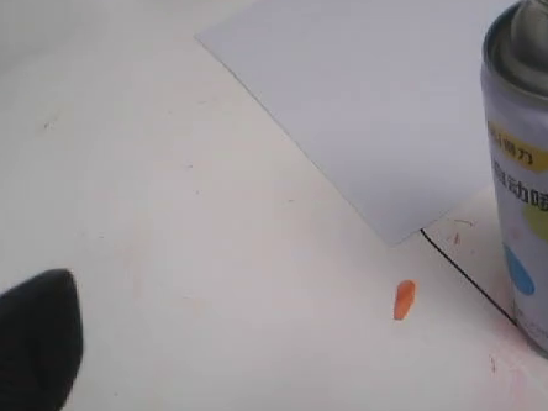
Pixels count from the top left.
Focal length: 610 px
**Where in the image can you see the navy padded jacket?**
no navy padded jacket in view

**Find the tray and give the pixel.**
not visible

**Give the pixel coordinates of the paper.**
(x=391, y=77)

